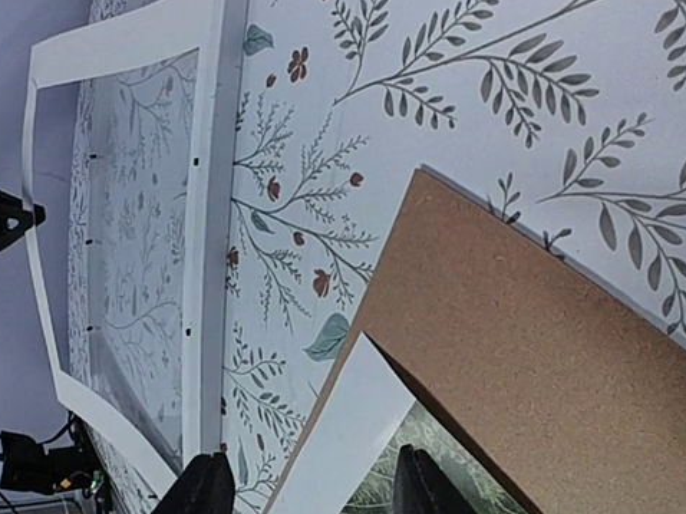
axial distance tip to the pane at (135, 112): 36.8cm
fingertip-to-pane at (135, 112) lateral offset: left: 15.3cm
